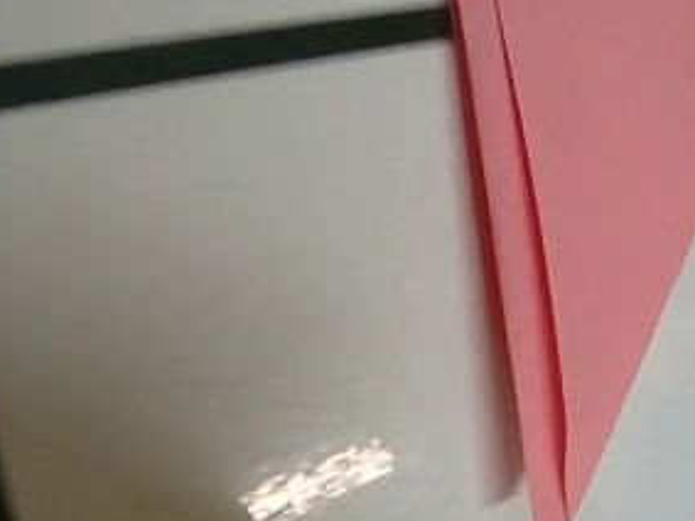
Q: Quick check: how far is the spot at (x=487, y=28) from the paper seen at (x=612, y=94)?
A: Roughly 2.1 centimeters
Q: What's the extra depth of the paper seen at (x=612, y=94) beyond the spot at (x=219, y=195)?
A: Roughly 2.6 centimeters
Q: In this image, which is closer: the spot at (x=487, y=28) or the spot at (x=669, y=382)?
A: The spot at (x=487, y=28)
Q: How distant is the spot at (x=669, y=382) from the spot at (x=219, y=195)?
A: Roughly 7.0 centimeters
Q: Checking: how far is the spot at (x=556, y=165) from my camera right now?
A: Roughly 11.3 centimeters
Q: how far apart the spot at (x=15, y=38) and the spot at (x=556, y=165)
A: Roughly 6.1 centimeters
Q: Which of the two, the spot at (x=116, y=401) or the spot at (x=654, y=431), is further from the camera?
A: The spot at (x=654, y=431)
